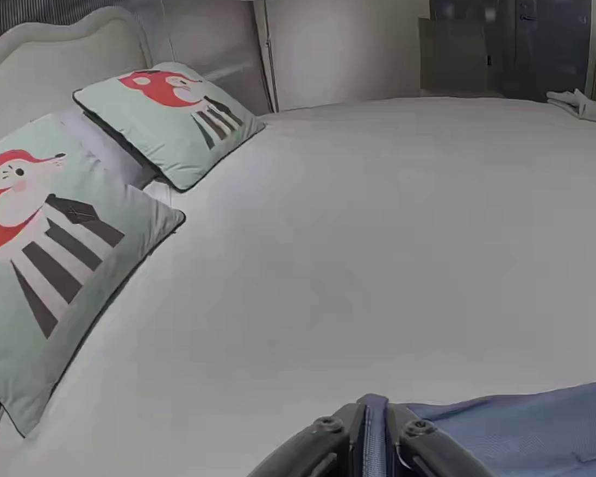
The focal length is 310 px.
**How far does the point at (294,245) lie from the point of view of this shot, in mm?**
Around 378 mm.

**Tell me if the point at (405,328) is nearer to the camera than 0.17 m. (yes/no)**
no

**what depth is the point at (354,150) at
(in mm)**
That's 603 mm.

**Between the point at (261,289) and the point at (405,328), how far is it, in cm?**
Straight line: 15.8 cm.

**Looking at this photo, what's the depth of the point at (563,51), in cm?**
Looks like 165.3 cm.

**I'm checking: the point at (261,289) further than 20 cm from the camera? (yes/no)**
yes

